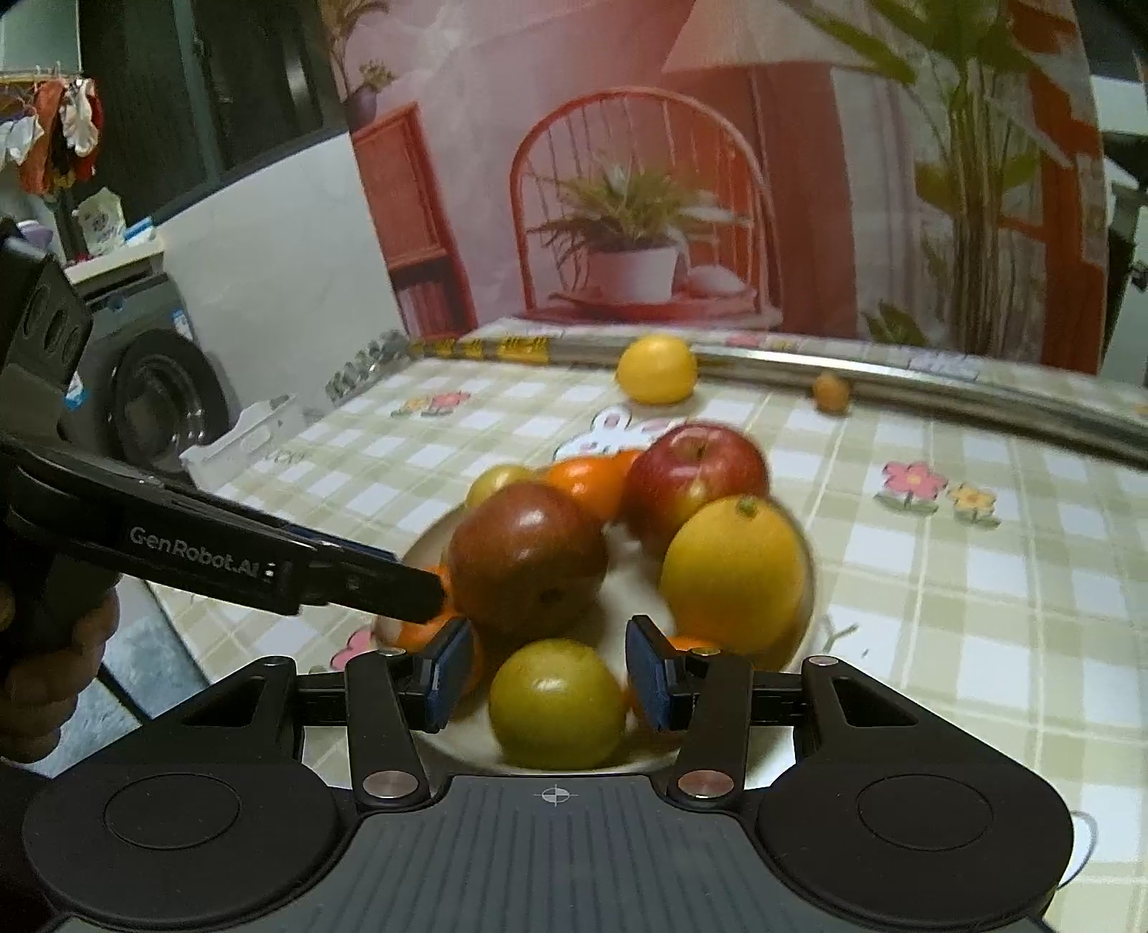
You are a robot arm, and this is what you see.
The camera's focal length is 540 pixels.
Query: If someone said the yellow-green fruit near <556, 701> is farther from the camera than the printed bunny, would they be wrong or right?
Result: wrong
Query: If detections are sorted by top-left-origin y in descending order, which comes first, the lemon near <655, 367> or the yellow-green fruit near <556, 701>?
Result: the yellow-green fruit
